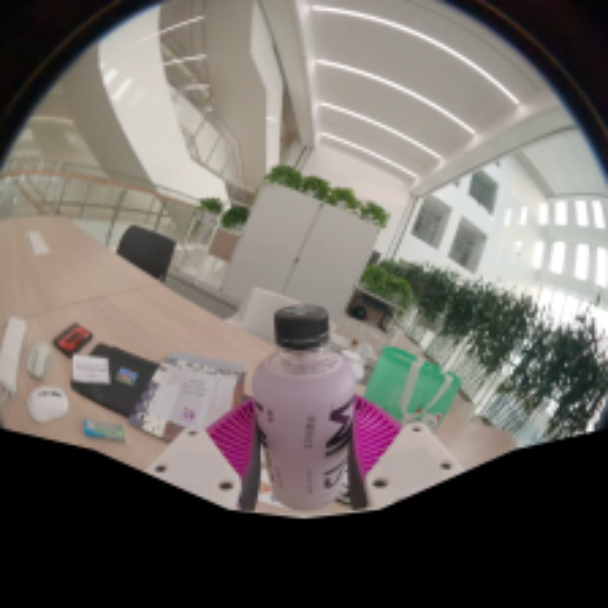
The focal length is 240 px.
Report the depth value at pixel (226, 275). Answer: 110.9 inches
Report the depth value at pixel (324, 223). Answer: 104.5 inches
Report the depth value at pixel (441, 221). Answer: 223.9 inches
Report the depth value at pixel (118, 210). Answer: 98.0 inches
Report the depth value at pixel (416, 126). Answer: 159.9 inches
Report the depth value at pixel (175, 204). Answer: 138.4 inches
